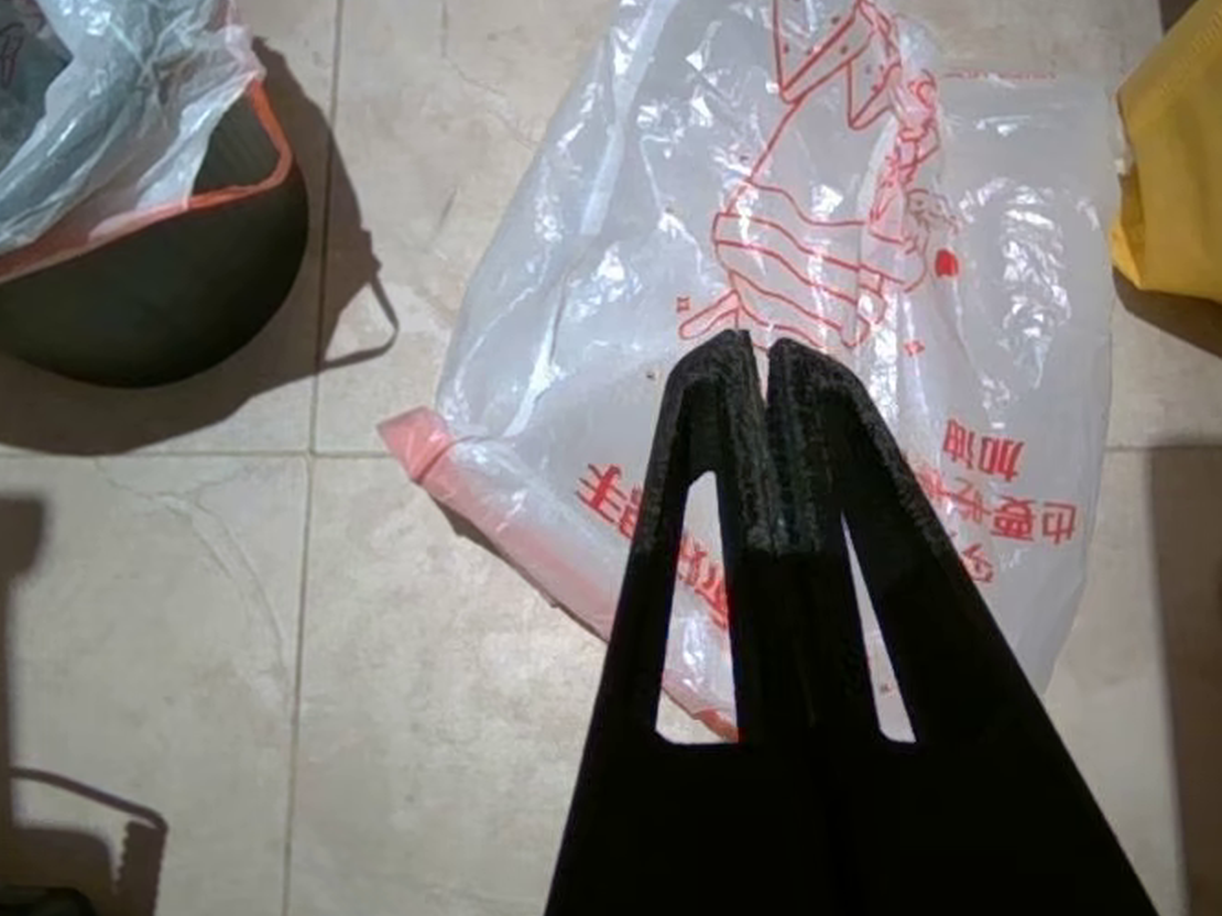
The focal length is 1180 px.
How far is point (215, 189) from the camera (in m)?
0.486
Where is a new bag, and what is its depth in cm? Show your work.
Location: (814, 308)
Opposite edges: (556, 117), (1106, 424)
Apparent span = √((1106 − 556)² + (424 − 117)²) = 630 px
Real span ≈ 32.7 cm
Depth = focal length × real span ÷ apparent span = 1180 × 32.7 ÷ 630 = 61.2 cm
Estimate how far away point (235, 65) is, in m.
0.477
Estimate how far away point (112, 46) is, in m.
0.461
